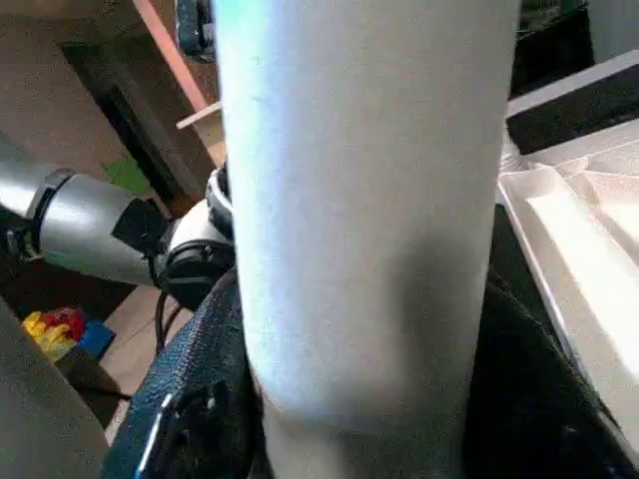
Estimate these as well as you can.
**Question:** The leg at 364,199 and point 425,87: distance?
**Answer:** Roughly 1.7 cm.

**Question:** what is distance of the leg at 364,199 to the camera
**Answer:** Roughly 5.6 cm.

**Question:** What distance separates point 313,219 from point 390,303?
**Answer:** Roughly 1.8 cm.

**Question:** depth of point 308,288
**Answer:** Roughly 6.1 cm.

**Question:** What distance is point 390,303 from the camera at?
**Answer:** Roughly 6.1 cm.

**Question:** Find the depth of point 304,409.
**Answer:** Roughly 6.9 cm.

